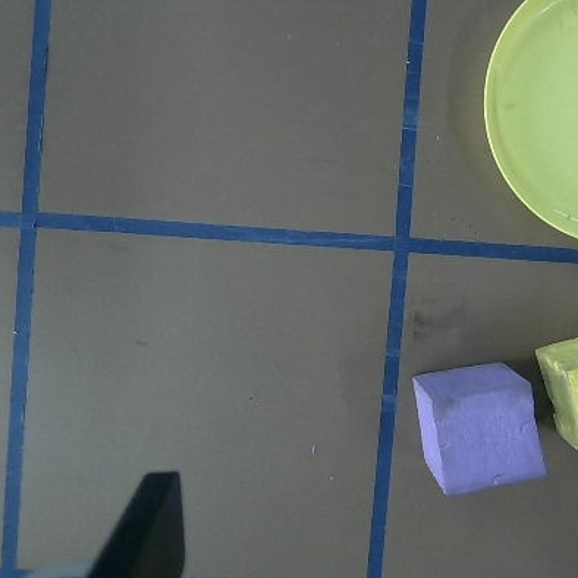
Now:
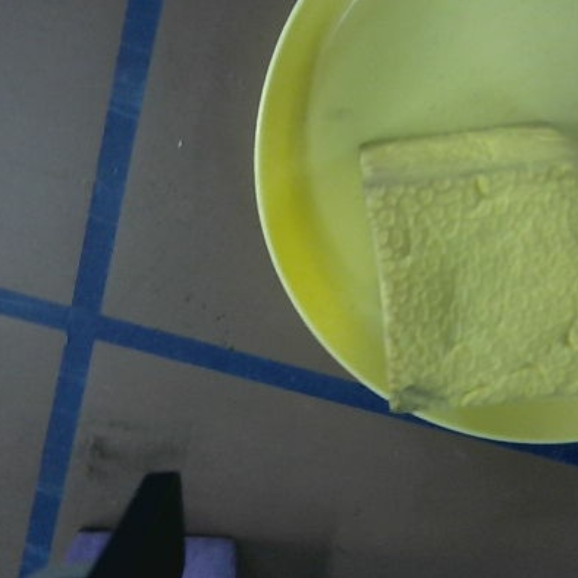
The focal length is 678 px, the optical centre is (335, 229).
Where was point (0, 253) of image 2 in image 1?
[356, 214]
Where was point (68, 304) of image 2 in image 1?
[393, 235]
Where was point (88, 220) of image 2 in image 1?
[398, 187]
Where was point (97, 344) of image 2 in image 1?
[410, 254]
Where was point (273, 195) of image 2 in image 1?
[495, 145]
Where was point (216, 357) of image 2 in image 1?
[472, 248]
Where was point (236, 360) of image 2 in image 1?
[483, 247]
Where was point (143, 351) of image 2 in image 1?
[434, 253]
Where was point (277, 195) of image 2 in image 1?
[496, 146]
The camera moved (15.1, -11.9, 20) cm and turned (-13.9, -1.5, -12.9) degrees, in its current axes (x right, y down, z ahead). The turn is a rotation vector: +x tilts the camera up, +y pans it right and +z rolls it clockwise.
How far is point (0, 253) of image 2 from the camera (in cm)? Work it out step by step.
Same point in image 1: (356, 214)
Lens distortion: small
With the camera's turn undone = (356, 214) rotated by (13.9, 1.5, 12.9) degrees = (397, 54)
Parallax in x = 397 − 0 = 397 px
Pixels from centre = 397 − 335 = 62 px
Depth = (focal length × move right − pixels from centre × move ahead) / parallax = (678 × 15.1 − 62 × 20) / 397 = (10237.8 − 1240) / 397 = 8997.8 / 397 = 22.7 cm
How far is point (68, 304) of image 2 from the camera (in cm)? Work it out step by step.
Same point in image 1: (393, 235)
Lens distortion: small
With the camera's turn undone = (393, 235) rotated by (13.9, 1.5, 12.9) degrees = (429, 84)
Parallax in x = 429 − 68 = 361 px
Pixels from centre = 429 − 335 = 94 px
Depth = (focal length × move right − pixels from centre × move ahead) / parallax = (678 × 15.1 − 94 × 20) / 361 = (10237.8 − 1880) / 361 = 8357.8 / 361 = 23.2 cm
